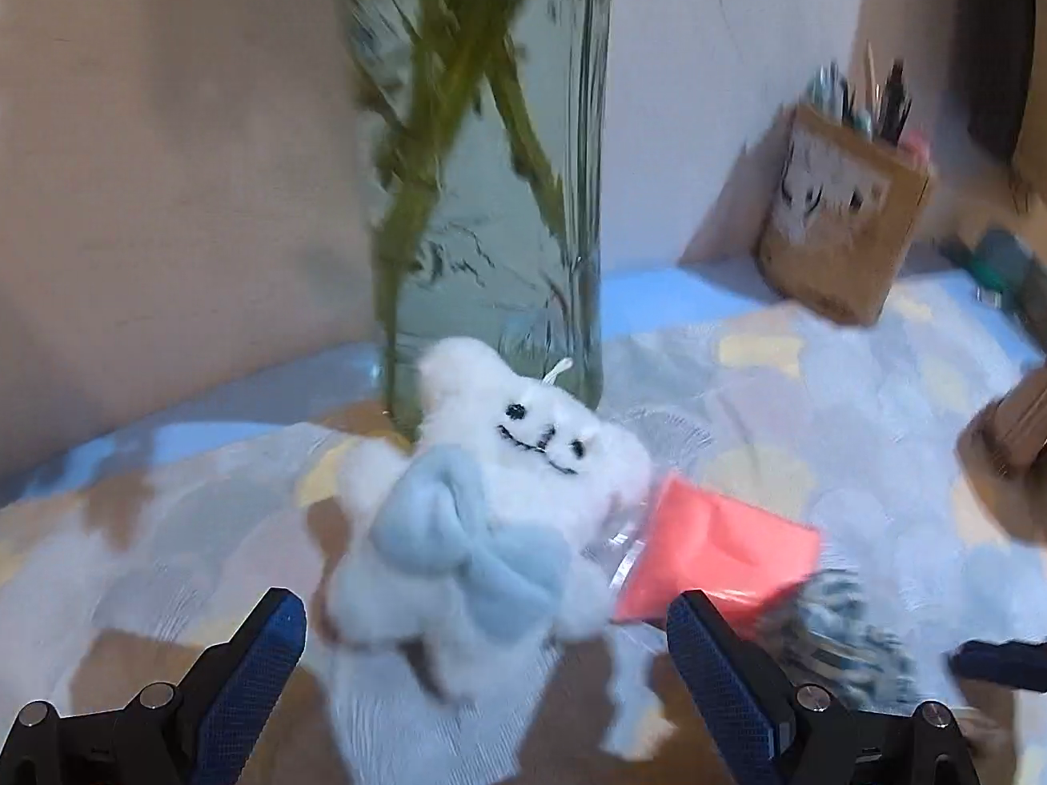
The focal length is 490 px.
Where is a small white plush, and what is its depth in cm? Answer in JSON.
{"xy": [471, 532], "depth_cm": 11.3}
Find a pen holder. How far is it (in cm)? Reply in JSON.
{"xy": [848, 200], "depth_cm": 17.8}
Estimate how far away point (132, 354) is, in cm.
18.3
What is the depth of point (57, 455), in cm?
19.3
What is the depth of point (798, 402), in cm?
18.6
